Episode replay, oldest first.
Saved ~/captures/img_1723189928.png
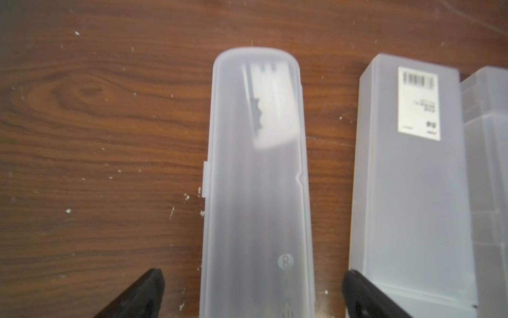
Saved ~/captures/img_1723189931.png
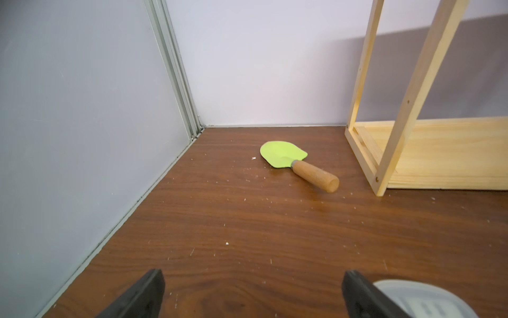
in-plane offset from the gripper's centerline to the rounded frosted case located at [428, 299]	right: 14.6 cm, then down: 7.0 cm
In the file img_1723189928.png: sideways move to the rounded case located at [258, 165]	right: 0.3 cm
